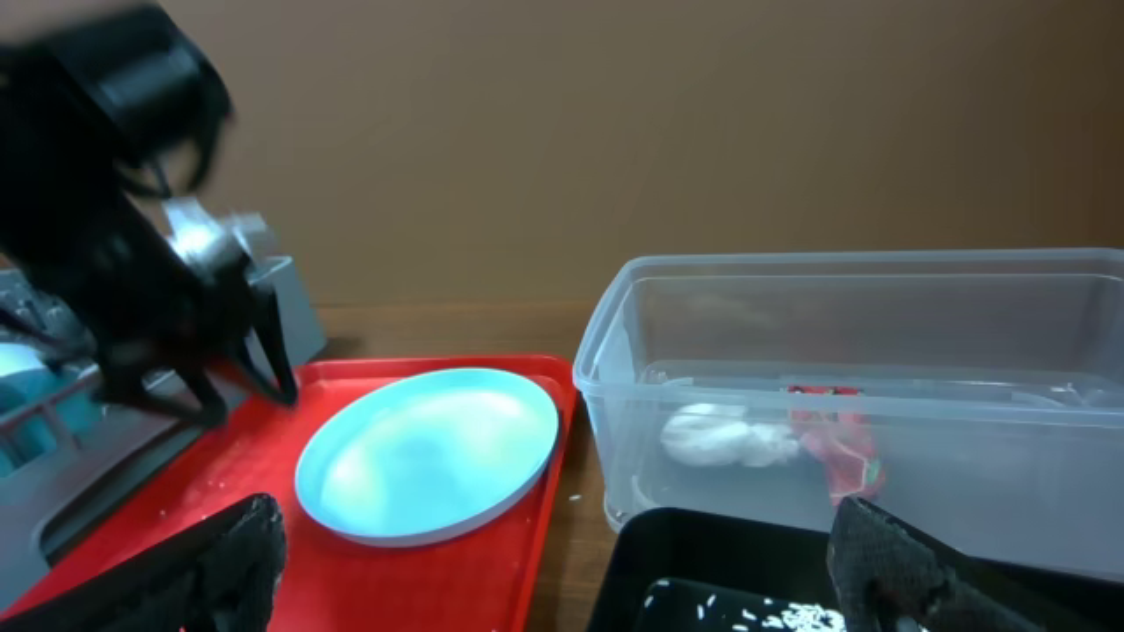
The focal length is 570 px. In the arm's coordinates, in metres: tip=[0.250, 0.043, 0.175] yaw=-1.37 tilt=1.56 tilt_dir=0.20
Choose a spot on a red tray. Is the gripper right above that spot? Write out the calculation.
Red tray: at (453, 585)
Spot straight below the gripper: below the picture
Offset right in the picture ≈ -0.081 m
Offset up in the picture ≈ 0.145 m
Picture right, in the arm's axes = (cos(yaw), sin(yaw)) = (cos(-1.37), sin(-1.37)) = (0.199, -0.980)
Picture up, in the arm's axes = (-sin(yaw), cos(yaw)) = (0.980, 0.199)
Move = offset right · picture right + offset up · picture up = -0.081 · (0.199, -0.980) + 0.145 · (0.980, 0.199) = (0.126, 0.108) m
Goal = tip + move = (0.250, 0.043) + (0.126, 0.108) = (0.376, 0.151) m
Distance to move = √(0.126² + 0.108²) = 0.166 m
Lined up (within 0.02 m)? 0.166 ≥ 0.02, so no
